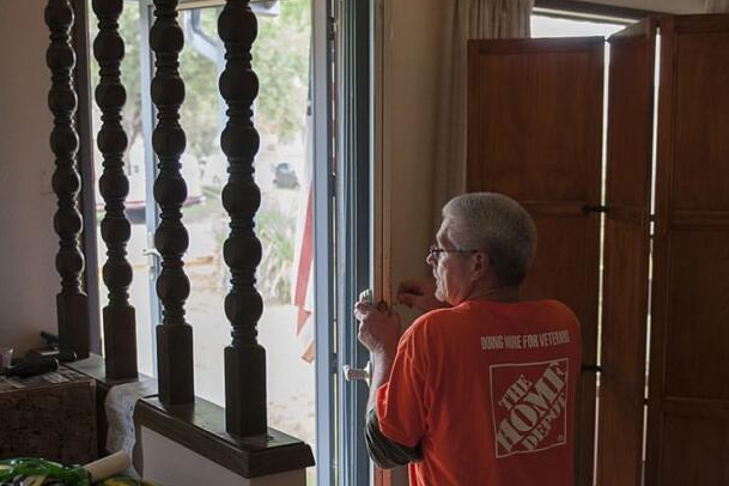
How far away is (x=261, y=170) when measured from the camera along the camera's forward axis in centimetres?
450

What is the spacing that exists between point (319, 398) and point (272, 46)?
1591 millimetres

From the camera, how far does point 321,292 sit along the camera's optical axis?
3.82 m

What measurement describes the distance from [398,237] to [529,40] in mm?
918

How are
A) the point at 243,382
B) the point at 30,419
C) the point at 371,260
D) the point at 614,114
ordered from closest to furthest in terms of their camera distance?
the point at 243,382, the point at 30,419, the point at 371,260, the point at 614,114

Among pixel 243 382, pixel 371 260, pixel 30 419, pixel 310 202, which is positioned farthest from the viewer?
pixel 310 202

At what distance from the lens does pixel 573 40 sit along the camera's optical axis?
335cm

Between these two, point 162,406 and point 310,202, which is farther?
point 310,202

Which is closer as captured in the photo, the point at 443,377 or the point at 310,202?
the point at 443,377

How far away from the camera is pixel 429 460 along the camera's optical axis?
1.89 m

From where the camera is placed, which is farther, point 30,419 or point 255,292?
point 30,419

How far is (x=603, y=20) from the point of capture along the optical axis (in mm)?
4644

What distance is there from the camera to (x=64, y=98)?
2501 mm

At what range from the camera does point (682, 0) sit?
496 centimetres

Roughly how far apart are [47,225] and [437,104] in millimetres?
1632

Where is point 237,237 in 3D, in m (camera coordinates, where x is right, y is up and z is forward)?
(-0.23, 0.01, 1.75)

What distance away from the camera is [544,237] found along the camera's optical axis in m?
3.49

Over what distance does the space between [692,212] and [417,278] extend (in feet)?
4.22

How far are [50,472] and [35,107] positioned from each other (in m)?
1.90

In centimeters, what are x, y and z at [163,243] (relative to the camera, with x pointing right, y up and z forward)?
(-39, 0, 189)

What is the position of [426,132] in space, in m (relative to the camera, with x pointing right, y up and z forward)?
(0.25, 0.43, 3.84)

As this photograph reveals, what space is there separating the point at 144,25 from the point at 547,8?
176 cm

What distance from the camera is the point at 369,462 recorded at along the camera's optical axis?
3.27 m
